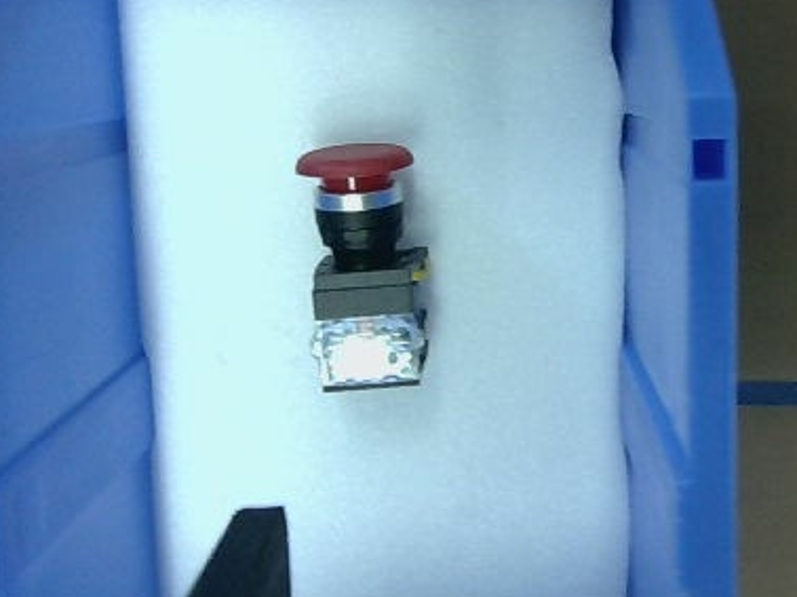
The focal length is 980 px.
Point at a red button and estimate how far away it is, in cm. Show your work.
Pixel: (353, 169)
Edges: (296, 168), (403, 168)
Size in the image = 403 - 296 = 107 px
True size ≈ 3.6 cm
Distance = focal length · true size / size in the image = 980 · 3.6 / 107 = 33.0 cm
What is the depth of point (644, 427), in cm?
29.7
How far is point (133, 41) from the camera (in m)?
0.33
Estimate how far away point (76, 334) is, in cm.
29.6
